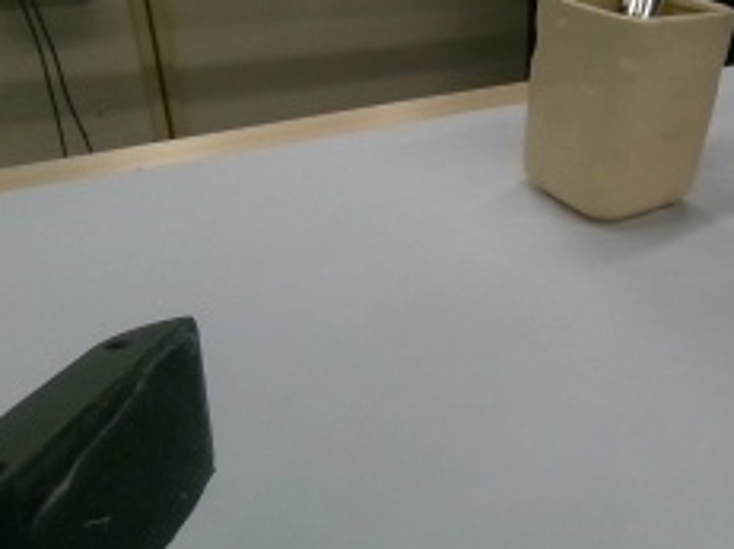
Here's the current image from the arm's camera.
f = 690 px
The depth at the spot at (x=208, y=242) is 357 millimeters.
The range from the camera to the spot at (x=290, y=249) is 349 millimeters.
Of the spot at (x=274, y=230) and the spot at (x=554, y=477), the one sitting further away is the spot at (x=274, y=230).
A straight line from the spot at (x=208, y=242) to the spot at (x=274, y=230) would be 33 millimeters long.
